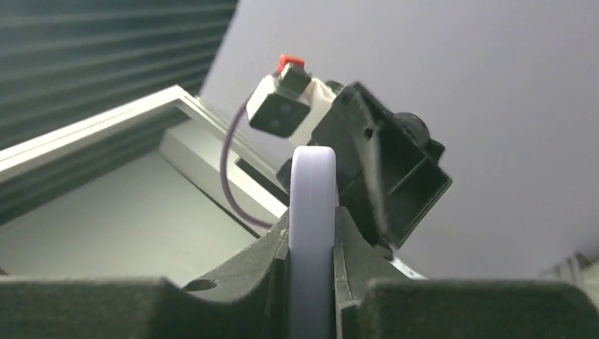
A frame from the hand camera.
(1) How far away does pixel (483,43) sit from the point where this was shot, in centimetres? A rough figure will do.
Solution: ~63 centimetres.
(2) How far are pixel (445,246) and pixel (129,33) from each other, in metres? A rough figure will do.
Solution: ~2.54 metres.
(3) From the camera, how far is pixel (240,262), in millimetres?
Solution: ~90 millimetres.
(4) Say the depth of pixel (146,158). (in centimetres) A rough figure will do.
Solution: ~372 centimetres.
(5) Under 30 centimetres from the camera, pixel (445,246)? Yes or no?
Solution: No.
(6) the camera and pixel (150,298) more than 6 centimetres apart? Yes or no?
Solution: No.
